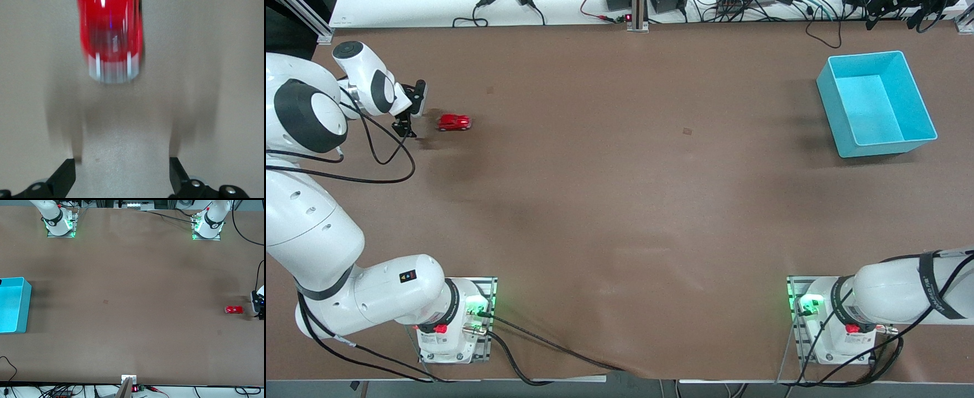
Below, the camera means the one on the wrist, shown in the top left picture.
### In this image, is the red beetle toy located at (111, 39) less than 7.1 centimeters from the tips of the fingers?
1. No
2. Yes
1

